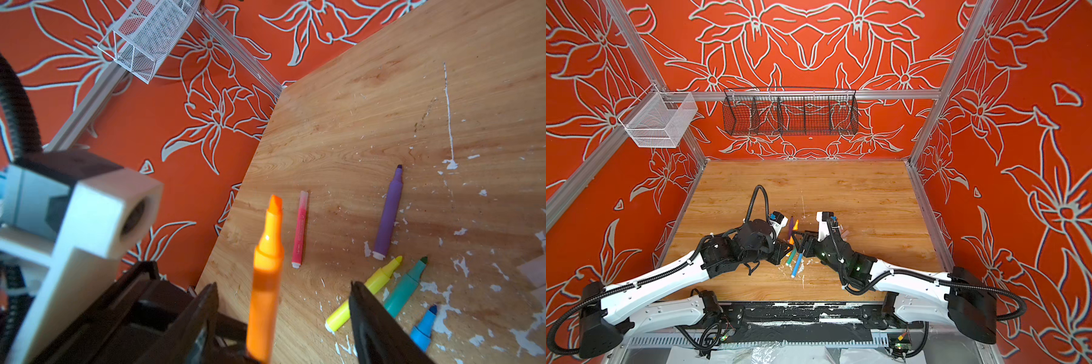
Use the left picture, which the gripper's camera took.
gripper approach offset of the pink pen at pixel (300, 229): 22.9 cm
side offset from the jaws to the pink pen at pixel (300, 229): Right: 2.5 cm
